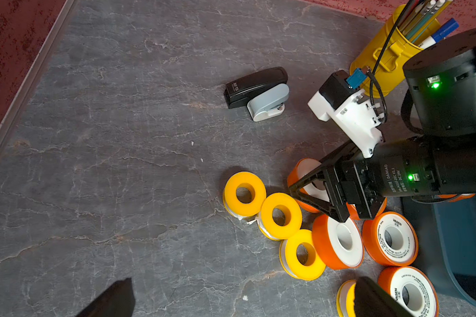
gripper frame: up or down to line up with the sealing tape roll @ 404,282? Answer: down
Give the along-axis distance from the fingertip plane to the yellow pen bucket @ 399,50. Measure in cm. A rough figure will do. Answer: 33
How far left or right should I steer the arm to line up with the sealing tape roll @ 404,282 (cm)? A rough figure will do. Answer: right by 22
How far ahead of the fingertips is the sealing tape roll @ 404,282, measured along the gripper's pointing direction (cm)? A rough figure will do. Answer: 14
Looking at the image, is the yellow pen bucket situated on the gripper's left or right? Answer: right
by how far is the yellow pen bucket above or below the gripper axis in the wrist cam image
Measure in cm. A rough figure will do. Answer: up by 7
